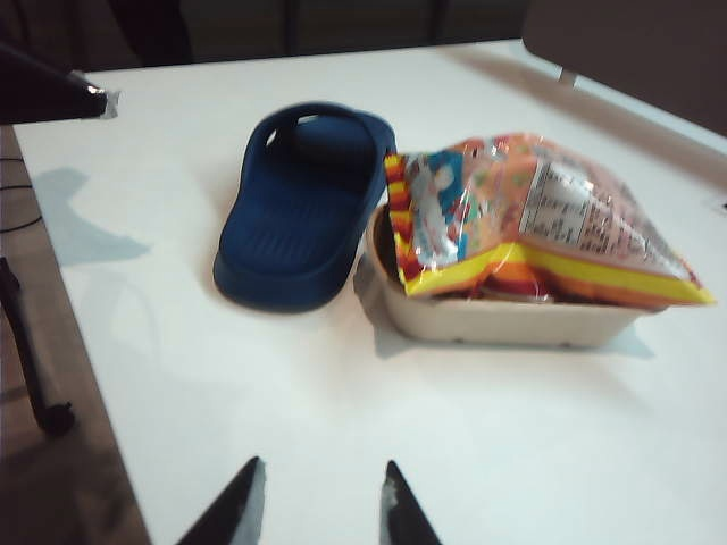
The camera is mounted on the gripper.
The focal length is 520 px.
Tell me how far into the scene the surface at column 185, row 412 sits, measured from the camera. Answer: 26.4 centimeters
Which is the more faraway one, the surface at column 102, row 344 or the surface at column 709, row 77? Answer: the surface at column 709, row 77
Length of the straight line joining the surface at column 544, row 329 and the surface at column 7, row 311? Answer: 121.7 centimeters
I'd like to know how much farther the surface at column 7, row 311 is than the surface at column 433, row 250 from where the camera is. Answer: 87.3 centimeters
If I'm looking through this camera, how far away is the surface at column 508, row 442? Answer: 27.3 centimeters
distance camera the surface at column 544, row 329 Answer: 31.1 centimeters
